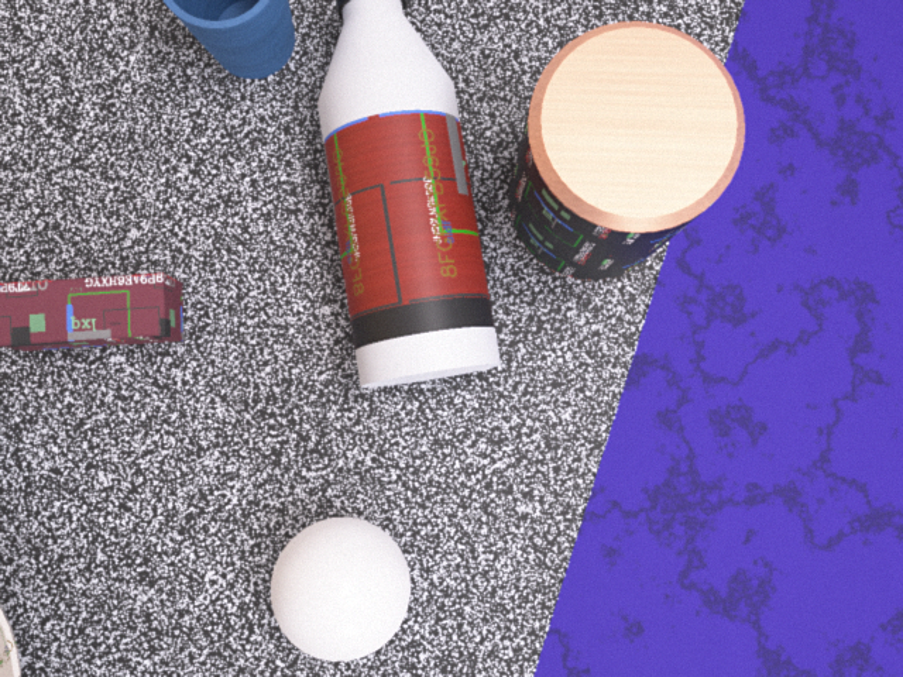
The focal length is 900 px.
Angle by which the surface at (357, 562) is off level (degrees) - 36 degrees
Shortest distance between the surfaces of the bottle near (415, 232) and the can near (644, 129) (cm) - 1.7cm
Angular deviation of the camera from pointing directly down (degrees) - 5 degrees
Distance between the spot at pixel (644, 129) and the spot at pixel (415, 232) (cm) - 9.7cm
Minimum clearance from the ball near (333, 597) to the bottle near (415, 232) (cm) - 5.4cm
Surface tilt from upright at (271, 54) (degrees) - 5 degrees
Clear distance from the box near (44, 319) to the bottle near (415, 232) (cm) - 7.6cm
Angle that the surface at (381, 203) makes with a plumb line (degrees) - 74 degrees
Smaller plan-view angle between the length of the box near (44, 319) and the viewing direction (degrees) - 86 degrees
